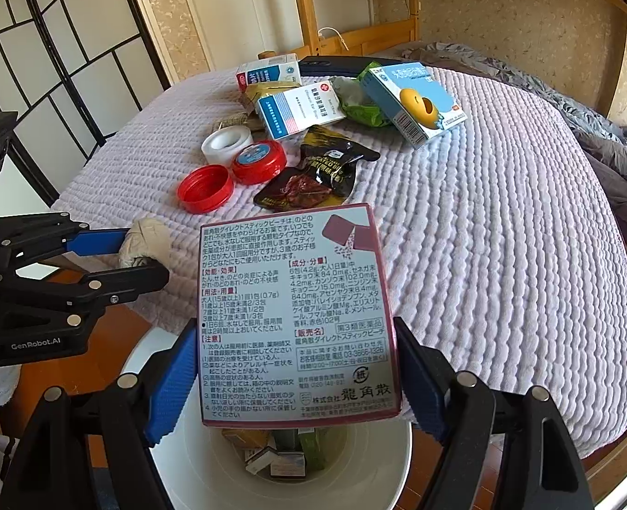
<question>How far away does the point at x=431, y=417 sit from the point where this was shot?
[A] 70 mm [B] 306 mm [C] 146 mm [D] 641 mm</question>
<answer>A</answer>
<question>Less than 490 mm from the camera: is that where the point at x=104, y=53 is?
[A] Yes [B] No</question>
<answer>B</answer>
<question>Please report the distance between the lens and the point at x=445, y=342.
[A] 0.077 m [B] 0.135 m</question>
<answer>B</answer>
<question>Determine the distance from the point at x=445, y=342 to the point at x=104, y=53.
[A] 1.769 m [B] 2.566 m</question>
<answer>A</answer>
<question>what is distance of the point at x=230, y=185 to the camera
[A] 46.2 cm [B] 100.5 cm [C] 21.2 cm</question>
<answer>C</answer>
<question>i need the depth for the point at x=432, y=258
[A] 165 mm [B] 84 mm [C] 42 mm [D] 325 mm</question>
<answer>A</answer>
